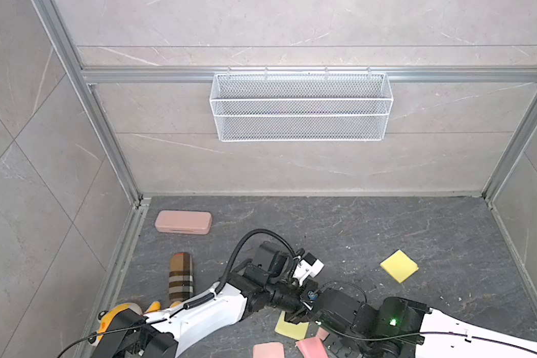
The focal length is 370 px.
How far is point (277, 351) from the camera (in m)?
0.900
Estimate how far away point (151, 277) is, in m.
1.034
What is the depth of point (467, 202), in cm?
123.0
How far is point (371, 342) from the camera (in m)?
0.527
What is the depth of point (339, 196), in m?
1.236
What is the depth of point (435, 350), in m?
0.479
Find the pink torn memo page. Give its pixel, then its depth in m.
(268, 357), 0.889 m
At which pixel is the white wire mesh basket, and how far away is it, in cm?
(326, 111), 90.2 cm
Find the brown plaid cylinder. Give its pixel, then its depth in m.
(181, 265), 1.020 m
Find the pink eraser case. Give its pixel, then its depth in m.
(197, 222), 1.132 m
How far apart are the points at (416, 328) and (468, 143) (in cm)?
81.5
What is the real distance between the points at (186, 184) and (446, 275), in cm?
85.5
